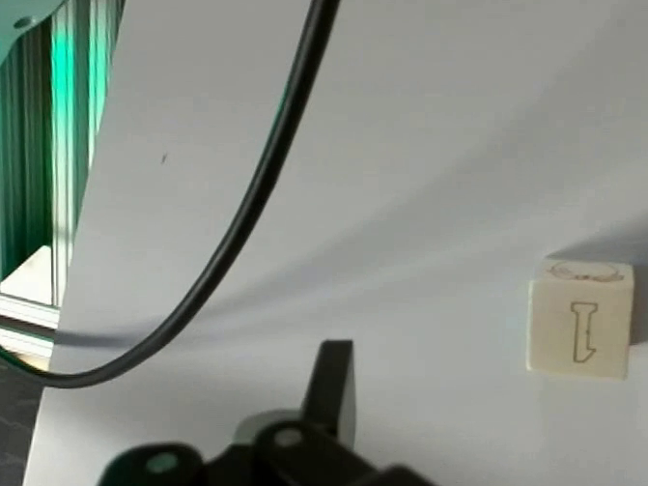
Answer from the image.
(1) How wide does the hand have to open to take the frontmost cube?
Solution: About 3 cm
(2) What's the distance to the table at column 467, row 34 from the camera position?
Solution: About 23 cm
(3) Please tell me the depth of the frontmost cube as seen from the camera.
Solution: About 21 cm
